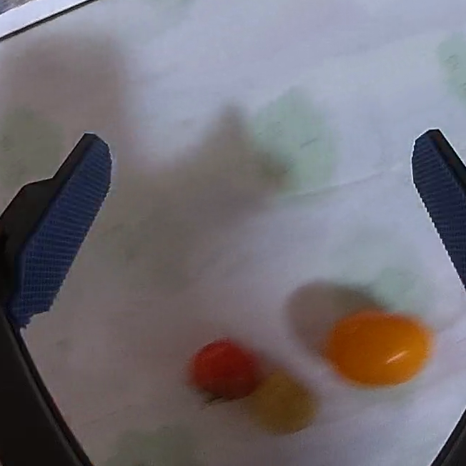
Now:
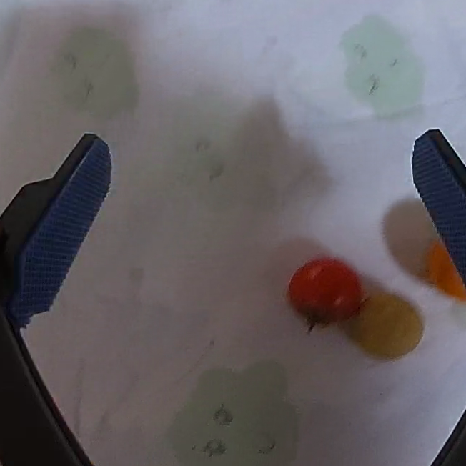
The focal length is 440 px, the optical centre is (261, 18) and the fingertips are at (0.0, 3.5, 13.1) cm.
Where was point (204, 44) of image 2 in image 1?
[126, 121]
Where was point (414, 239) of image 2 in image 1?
[317, 320]
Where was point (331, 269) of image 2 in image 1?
[232, 350]
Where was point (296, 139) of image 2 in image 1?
[209, 220]
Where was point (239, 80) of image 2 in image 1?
[158, 158]
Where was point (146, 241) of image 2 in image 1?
[71, 315]
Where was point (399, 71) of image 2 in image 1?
[315, 149]
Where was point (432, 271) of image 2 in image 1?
[332, 353]
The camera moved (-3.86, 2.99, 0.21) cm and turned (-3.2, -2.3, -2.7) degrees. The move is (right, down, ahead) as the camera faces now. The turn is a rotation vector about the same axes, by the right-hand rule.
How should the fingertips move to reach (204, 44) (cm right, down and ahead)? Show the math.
Same point in image 1: (126, 121)
Lens distortion: too large to triangulate
Depth ≈ 23.8 cm
Right of the camera = (x − centre x) × depth ÷ focal length = (204 − 261) × 23.8 ÷ 440 = -3.1 cm
Down from the camera = (y − centre y) × depth ÷ focal length = (44 − 18) × 23.8 ÷ 440 = 1.4 cm
Offset = (right, down, depth) − fingertips = (-3.1, 1.4, 23.8) − (0.0, 3.5, 13.1) = (-3.1, -2.1, 10.7) cm
Would the fingertips close on that exact spot? no
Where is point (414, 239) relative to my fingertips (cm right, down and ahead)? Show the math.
Same point in image 1: (317, 320)
Lens distortion: too large to triangulate
Depth ≈ 16.1 cm
Right of the camera ≈ 6.5 cm
Down from the camera ≈ 9.3 cm
Offset = (right, down, depth) − fingertips = (6.5, 9.3, 16.1) − (0.0, 3.5, 13.1) = (6.5, 5.8, 3.0) cm
Would the fingertips close on that exact spot? no
